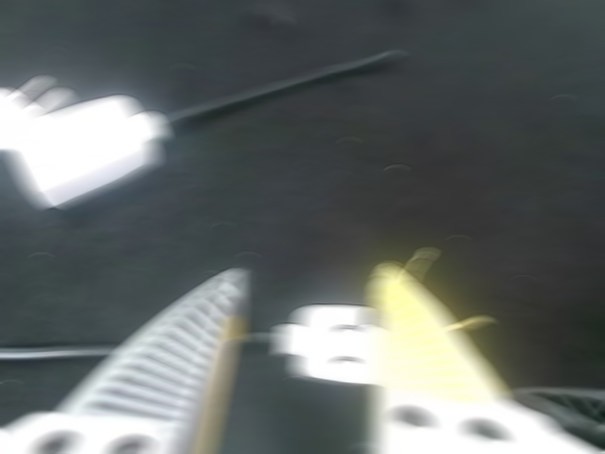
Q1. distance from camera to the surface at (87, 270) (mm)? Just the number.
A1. 181

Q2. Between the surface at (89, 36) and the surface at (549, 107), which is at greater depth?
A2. surface at (549, 107)

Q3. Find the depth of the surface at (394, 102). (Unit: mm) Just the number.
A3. 237

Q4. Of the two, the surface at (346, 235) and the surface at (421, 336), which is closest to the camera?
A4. surface at (421, 336)

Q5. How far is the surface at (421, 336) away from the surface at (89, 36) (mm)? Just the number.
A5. 218

